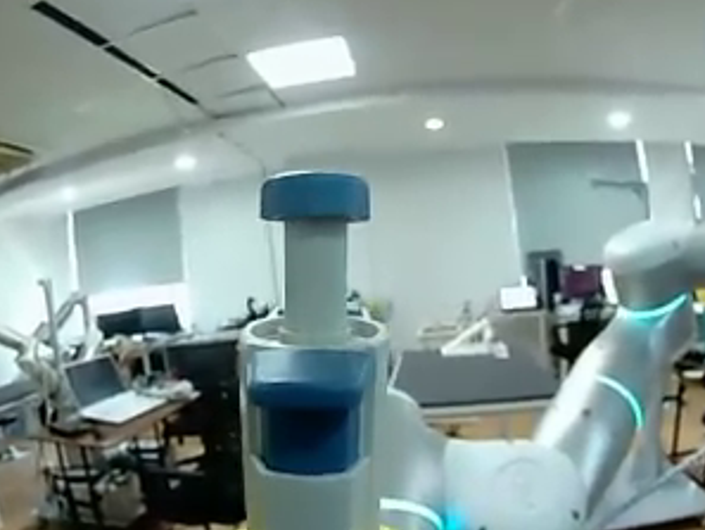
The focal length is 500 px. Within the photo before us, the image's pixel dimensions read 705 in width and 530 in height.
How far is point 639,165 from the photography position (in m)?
5.155

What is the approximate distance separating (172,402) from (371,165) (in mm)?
3635

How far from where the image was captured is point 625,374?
469mm

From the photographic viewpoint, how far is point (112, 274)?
218.93 inches

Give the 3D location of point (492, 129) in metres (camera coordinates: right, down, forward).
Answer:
(1.361, -1.341, 4.676)

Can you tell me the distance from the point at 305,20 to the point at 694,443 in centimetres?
349.8

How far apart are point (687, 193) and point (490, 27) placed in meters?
3.961

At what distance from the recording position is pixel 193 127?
12.680 ft

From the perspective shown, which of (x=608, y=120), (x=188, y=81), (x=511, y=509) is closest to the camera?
(x=511, y=509)

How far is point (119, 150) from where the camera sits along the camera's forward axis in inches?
154.22

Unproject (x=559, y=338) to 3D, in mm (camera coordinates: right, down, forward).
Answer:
(2024, 658, 4608)

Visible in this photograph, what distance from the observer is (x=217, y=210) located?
5.459 m

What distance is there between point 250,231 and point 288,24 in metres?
3.116

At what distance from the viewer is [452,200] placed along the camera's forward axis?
5.189 meters

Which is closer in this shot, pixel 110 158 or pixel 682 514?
pixel 682 514

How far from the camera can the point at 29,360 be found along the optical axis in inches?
90.02

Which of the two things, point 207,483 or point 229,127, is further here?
point 229,127
